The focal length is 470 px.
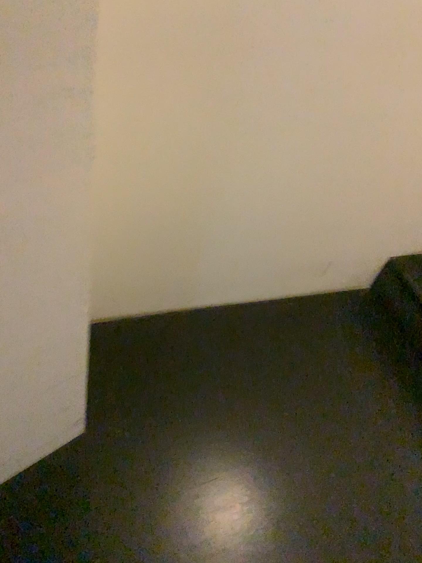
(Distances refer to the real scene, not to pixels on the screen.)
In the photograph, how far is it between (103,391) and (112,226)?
49cm

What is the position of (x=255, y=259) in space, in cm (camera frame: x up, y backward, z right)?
(5, -156, 15)

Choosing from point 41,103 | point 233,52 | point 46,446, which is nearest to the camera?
point 41,103

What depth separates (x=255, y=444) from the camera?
1.36 meters

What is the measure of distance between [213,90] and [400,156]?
657 millimetres

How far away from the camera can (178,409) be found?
139cm

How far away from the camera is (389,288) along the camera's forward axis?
1.86m

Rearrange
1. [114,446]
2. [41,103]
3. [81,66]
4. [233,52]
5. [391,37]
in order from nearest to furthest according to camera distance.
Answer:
[41,103] < [81,66] < [233,52] < [391,37] < [114,446]

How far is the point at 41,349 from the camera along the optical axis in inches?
35.2

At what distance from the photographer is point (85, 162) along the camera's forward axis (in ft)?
2.18

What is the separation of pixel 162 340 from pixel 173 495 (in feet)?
1.59

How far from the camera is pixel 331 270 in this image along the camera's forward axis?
69.1 inches

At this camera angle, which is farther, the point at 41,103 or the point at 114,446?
the point at 114,446

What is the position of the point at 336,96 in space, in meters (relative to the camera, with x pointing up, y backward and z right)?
(0.45, -1.16, 0.31)

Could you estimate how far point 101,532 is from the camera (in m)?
1.13

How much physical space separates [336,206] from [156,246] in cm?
58

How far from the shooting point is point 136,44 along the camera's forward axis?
36.2 inches

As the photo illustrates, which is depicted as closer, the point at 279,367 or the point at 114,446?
the point at 114,446

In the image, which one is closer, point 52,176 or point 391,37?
point 52,176

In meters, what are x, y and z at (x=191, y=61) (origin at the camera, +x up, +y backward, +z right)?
(0.45, -0.99, -0.04)

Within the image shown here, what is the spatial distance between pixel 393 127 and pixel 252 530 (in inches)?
45.2

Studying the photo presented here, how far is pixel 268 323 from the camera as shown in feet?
5.56

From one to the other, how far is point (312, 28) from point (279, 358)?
3.30 ft
